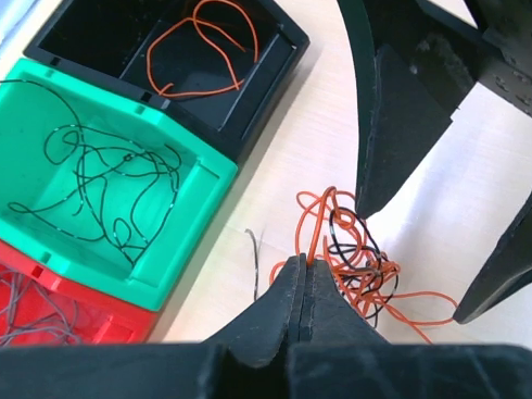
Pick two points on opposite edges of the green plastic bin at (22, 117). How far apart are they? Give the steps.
Real span ≈ 11.8 cm
Opposite edges: (40, 262), (131, 101)
Span in the image = √((131 − 40)² + (262 − 101)²) = 185 px
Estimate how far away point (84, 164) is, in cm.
36.4
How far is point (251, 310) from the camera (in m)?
0.096
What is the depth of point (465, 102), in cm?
33.4
